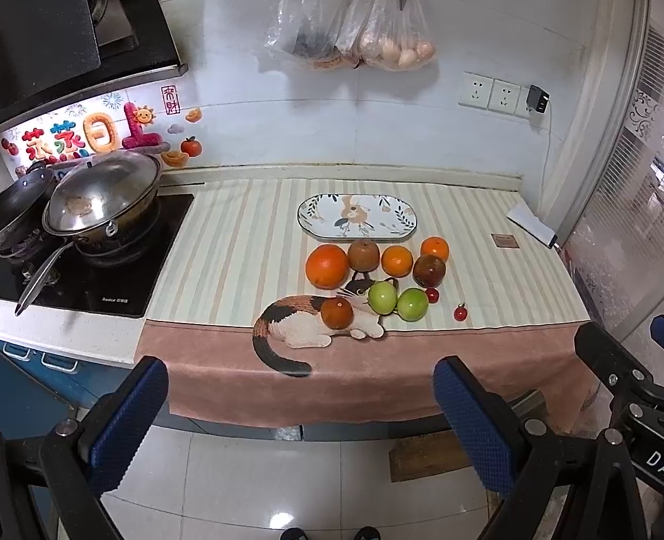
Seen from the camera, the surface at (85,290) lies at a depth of 573 millimeters.
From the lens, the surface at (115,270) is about 618 millimeters away.
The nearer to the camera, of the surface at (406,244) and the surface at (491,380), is the surface at (491,380).
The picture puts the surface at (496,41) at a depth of 565 millimeters.
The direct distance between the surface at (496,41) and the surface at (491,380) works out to 761 millimeters.
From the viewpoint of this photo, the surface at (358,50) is 535 millimeters away.
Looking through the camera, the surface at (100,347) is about 496 millimeters away.
